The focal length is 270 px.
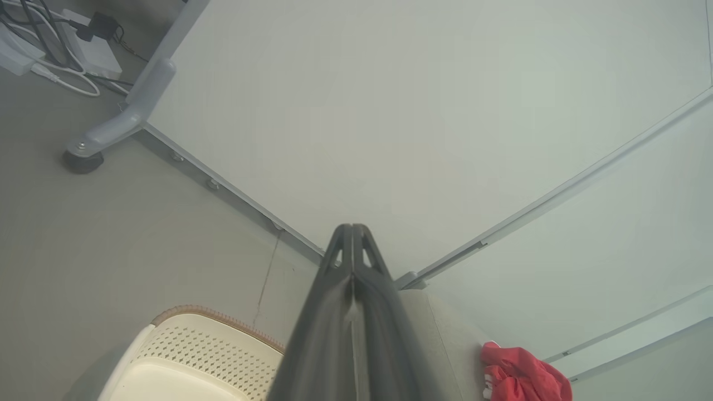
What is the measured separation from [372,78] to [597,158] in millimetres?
700

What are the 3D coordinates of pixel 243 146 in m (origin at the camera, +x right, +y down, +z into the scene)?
(-0.295, -0.169, 0.700)

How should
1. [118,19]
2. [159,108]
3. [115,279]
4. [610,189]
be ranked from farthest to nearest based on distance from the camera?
[118,19], [610,189], [159,108], [115,279]

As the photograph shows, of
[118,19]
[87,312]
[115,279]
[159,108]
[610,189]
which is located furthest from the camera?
[118,19]

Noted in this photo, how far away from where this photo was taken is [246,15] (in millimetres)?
537

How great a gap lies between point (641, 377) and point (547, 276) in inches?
26.62

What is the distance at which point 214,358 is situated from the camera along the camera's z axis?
18.44 inches

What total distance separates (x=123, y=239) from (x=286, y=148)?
402mm

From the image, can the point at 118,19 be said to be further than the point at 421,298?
Yes

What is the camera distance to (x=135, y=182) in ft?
2.036

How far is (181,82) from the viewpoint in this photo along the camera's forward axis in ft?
1.972

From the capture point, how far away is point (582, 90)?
65.8cm

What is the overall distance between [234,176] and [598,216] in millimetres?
1158

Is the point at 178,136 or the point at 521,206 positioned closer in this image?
the point at 178,136

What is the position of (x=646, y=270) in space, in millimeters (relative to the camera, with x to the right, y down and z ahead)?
(1164, 236, 1037)

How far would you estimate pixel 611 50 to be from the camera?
0.602m

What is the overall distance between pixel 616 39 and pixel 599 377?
4.718 feet

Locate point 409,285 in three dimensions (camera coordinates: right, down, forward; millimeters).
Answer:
(203, 287, 1064)

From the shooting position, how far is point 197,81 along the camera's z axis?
603mm

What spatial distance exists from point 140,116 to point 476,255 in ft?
3.575

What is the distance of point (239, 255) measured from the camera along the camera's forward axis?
0.739 m

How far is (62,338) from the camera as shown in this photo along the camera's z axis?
1.228 feet
